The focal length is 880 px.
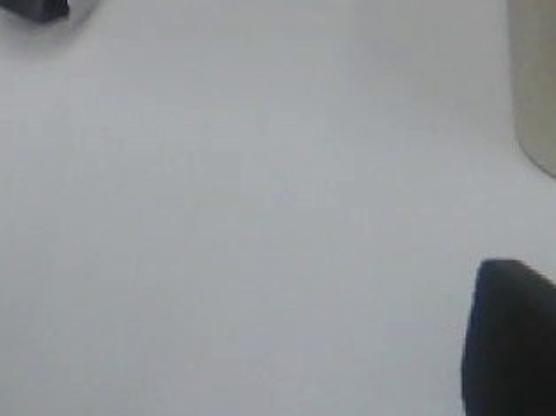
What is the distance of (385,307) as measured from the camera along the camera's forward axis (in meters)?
0.413

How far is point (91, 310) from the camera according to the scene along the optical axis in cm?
39.8

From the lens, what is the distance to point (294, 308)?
40.8cm

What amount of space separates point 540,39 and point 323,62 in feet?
0.399

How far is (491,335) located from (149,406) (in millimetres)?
281

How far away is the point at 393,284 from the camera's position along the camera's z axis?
420mm

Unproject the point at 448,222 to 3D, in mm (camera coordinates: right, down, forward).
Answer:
(82, 6, 442)

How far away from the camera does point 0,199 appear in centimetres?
42.6

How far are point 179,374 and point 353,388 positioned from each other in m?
0.073

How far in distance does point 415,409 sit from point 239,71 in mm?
200

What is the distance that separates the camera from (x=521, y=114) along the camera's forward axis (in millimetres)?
464

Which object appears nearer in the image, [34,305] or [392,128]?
[34,305]

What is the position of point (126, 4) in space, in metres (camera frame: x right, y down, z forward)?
(-0.089, -0.119, 0.508)

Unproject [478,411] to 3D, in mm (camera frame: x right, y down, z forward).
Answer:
(26, 26, 123)

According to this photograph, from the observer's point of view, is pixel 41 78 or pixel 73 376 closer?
pixel 73 376

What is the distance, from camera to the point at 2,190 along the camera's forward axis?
1.407 ft

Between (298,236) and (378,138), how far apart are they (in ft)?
0.248

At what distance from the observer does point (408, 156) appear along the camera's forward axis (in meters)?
0.463

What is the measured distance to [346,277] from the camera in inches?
16.53

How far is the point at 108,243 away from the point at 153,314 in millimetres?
42

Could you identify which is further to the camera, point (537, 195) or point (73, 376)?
point (537, 195)
